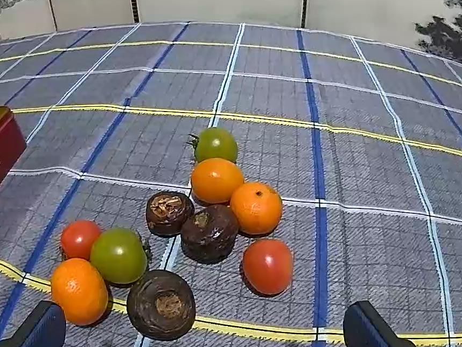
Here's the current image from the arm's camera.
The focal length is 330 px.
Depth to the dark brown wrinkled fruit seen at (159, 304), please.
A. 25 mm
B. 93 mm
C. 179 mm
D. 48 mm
C
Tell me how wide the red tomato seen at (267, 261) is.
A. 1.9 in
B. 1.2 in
B
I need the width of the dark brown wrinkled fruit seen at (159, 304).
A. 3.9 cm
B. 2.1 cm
A
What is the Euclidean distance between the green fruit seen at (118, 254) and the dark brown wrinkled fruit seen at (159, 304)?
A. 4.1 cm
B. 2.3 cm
A
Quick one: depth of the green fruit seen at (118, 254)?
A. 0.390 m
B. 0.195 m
B
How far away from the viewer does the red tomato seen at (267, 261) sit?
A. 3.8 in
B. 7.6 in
B
